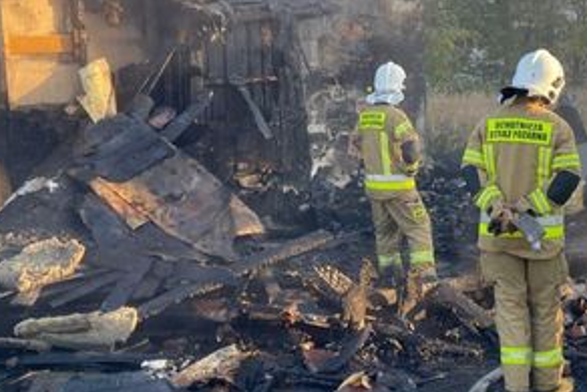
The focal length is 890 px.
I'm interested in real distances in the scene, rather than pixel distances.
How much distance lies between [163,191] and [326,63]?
4.58m

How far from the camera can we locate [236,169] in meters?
11.0

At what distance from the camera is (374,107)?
828 cm

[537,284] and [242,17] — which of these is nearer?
[537,284]

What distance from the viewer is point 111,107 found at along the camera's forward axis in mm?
10211

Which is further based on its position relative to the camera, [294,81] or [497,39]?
[497,39]

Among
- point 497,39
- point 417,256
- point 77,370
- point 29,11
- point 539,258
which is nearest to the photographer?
point 539,258

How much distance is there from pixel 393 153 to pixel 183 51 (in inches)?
144

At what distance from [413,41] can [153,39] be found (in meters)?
4.24

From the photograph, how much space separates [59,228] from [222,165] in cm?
293

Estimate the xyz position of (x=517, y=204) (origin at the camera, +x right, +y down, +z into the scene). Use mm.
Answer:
(1455, 53, 5650)

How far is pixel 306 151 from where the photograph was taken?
1187cm

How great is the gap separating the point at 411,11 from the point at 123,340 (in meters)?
7.85

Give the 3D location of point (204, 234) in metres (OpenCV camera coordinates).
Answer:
(-0.87, 0.37, 8.90)

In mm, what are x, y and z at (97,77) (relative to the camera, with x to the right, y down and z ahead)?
(-2179, -1339, 10154)

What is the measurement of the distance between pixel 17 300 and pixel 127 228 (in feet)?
4.57

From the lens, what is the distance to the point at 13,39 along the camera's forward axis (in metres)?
9.94

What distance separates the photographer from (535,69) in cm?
564

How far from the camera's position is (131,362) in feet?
22.0

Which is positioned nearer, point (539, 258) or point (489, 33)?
point (539, 258)

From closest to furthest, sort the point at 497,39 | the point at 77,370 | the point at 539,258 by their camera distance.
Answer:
the point at 539,258
the point at 77,370
the point at 497,39

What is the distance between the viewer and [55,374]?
6.51 m

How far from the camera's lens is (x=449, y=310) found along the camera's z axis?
7594 millimetres
